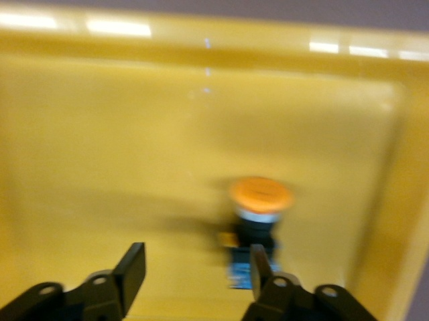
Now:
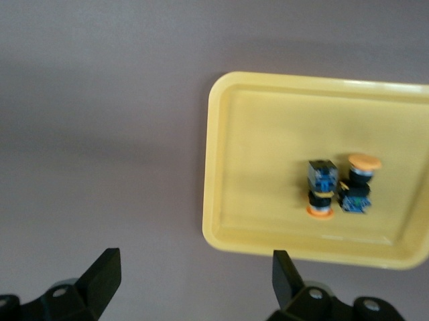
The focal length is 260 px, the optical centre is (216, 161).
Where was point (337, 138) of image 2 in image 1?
[210, 148]
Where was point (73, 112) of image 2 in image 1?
out of view
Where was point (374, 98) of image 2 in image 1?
[267, 67]
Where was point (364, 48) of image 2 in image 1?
out of view
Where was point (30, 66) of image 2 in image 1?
out of view
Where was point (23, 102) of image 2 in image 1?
out of view
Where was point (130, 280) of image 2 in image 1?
out of view
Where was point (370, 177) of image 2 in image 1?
[272, 224]
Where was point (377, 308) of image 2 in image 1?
on the gripper
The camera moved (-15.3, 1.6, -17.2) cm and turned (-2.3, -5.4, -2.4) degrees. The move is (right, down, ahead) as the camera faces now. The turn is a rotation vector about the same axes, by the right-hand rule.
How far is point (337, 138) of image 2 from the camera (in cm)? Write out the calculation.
Match in image 1: (210, 148)
Lens distortion: small
Without the rotation = (210, 148) rotated by (2.3, 5.4, 2.4) degrees = (235, 138)
Shift in x = 235 - 337 = -102 px
Pixels from centre = 235 - 216 = 19 px
Depth = (focal length * move right - pixels from centre * move ahead) / shift = (260 * (-15.3) - 19 * (-17.2)) / (-102) = (-3978 - (-326.8)) / (-102) = -3651.2 / (-102) = 35.8 cm
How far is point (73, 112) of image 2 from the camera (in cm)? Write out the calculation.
Match in image 1: out of view, so can't triangulate
Estimated depth ~ 37.4 cm
